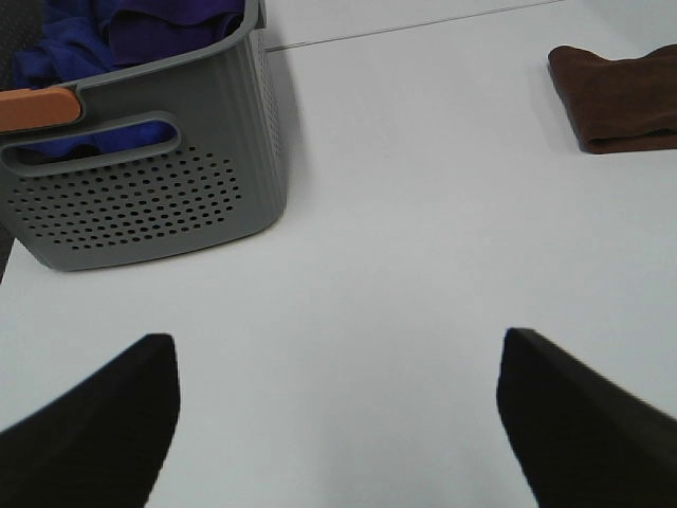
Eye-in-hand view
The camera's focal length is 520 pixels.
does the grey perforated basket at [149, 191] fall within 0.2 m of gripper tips no
